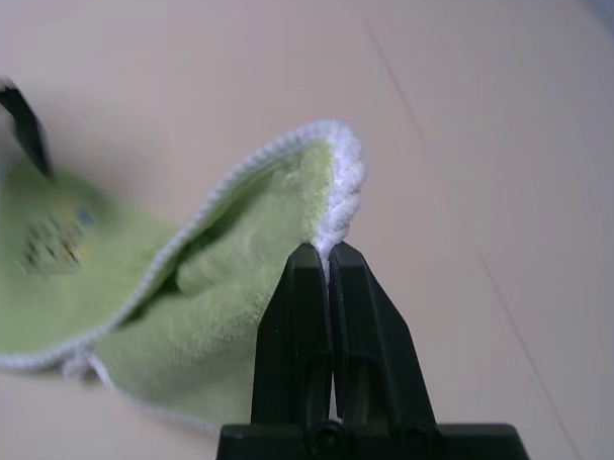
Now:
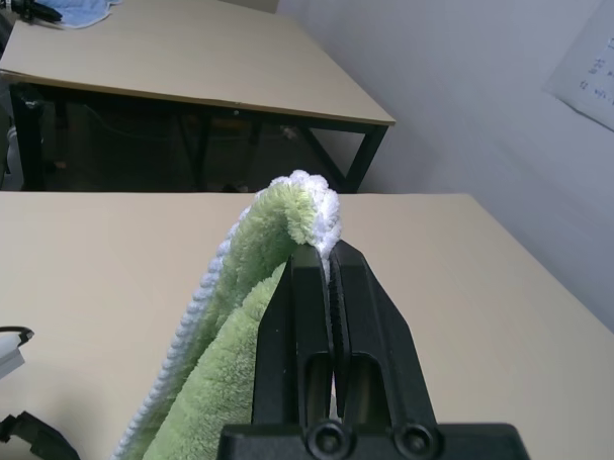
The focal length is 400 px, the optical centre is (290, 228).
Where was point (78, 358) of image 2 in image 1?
[106, 87]
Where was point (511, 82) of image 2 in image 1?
out of view
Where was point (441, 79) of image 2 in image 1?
out of view
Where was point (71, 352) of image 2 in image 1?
[98, 80]
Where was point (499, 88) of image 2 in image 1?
out of view
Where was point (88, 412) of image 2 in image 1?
[118, 138]
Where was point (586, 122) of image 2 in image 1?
out of view
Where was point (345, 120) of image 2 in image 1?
out of view
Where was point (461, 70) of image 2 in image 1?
out of view
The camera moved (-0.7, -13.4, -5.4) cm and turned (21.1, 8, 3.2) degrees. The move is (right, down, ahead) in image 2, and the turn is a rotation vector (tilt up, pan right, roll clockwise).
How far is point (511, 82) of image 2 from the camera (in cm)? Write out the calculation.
Match in image 1: out of view, so can't triangulate
Depth ≈ 125.1 cm
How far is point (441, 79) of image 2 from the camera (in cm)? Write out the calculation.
Match in image 1: out of view, so can't triangulate
Depth ≈ 148.2 cm
